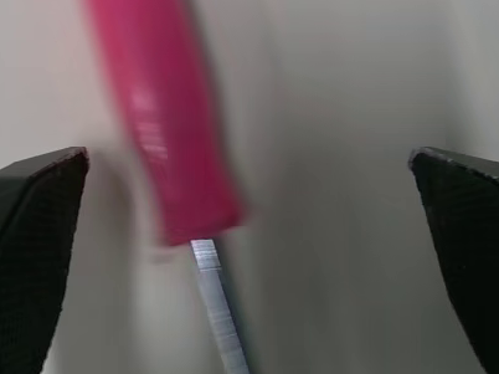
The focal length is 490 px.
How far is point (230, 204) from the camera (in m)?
0.10
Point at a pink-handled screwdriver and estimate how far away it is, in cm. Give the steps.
Position in the image: (148, 121)
Edges: (139, 151), (216, 127)
Size in the image = √((216 - 139)² + (151 - 127)²) = 81 px
Real size ≈ 1.7 cm
Distance from the camera = focal length · real size / size in the image = 490 · 1.7 / 81 = 10.3 cm
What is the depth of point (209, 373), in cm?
10.1
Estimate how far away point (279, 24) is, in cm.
12.2
